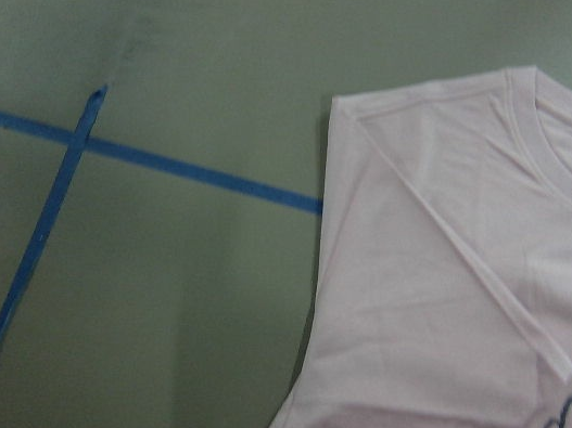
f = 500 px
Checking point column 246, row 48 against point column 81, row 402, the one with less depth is point column 81, row 402.
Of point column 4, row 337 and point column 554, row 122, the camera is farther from point column 554, row 122.
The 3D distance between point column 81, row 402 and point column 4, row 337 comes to 6 cm.
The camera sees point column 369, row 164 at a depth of 34 cm.
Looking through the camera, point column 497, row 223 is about 33 cm away.
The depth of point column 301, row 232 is 33 cm.
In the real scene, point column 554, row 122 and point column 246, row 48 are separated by 22 cm, point to point.
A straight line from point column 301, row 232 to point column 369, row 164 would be 7 cm long.
